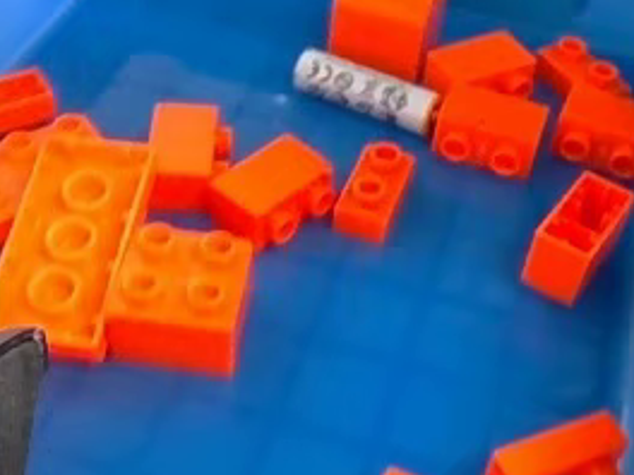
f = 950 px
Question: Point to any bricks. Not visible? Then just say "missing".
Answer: (371, 193)

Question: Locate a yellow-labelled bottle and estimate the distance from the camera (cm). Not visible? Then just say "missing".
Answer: missing

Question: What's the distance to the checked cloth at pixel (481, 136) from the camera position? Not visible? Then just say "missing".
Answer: missing

